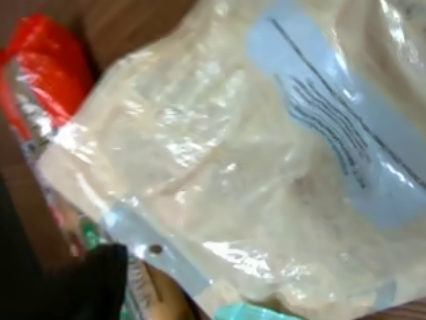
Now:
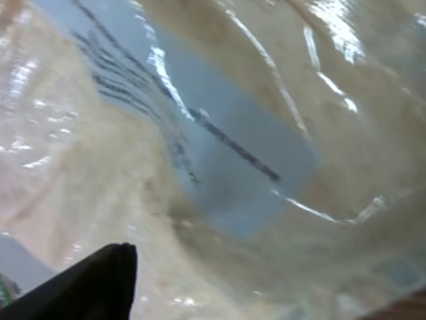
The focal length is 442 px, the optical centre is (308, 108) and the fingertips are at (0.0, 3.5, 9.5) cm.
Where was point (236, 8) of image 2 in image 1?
[418, 78]
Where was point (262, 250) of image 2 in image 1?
[394, 237]
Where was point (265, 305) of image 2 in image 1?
[371, 277]
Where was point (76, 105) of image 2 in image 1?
[250, 118]
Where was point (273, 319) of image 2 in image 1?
[366, 289]
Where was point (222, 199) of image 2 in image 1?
[380, 199]
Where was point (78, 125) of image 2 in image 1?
[241, 131]
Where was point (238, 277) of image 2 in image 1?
[363, 255]
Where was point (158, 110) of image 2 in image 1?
[340, 134]
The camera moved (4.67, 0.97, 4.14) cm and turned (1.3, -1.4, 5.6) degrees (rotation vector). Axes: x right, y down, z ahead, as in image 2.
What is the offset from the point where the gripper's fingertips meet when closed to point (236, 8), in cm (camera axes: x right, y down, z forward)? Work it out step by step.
In image 1: (418, 78)
Lens distortion: small
Without the rotation = (418, 78) rotated by (-1.3, 1.4, -5.6) degrees = (426, 77)
Shift in x = 426 - 236 = 190 px
Pixels from centre = 426 - 308 = 118 px
Depth = (focal length × move right - pixels from centre × move ahead) / shift = (442 × 4.67 - 118 × 4.14) / 190 = (2064.14 - 488.52) / 190 = 1575.62 / 190 = 8.3 cm
Right of the camera = (x - centre x) × depth / focal length = (236 - 308) × 8.3 / 442 = -1.4 cm
Down from the camera = (y - centre y) × depth / focal length = (8 - 108) × 8.3 / 442 = -1.9 cm
Offset = (right, down, depth) - fingertips = (-1.4, -1.9, 8.3) - (0.0, 3.5, 9.5) = (-1.4, -5.4, -1.2) cm
Is that point where the fingertips would close? no
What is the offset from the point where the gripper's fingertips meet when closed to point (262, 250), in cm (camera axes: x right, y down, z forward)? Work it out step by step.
In image 1: (394, 237)
Lens distortion: small
Without the rotation = (394, 237) rotated by (-1.3, 1.4, -5.6) degrees = (419, 239)
Shift in x = 419 - 262 = 157 px
Pixels from centre = 419 - 308 = 111 px
Depth = (focal length × move right - pixels from centre × move ahead) / shift = (442 × 4.67 - 111 × 4.14) / 157 = (2064.14 - 459.54) / 157 = 1604.6 / 157 = 10.2 cm
Right of the camera = (x - centre x) × depth / focal length = (262 - 308) × 10.2 / 442 = -1.1 cm
Down from the camera = (y - centre y) × depth / focal length = (250 - 108) × 10.2 / 442 = 3.3 cm
Offset = (right, down, depth) - fingertips = (-1.1, 3.3, 10.2) - (0.0, 3.5, 9.5) = (-1.1, -0.2, 0.7) cm
Is that point where the fingertips would close? maybe
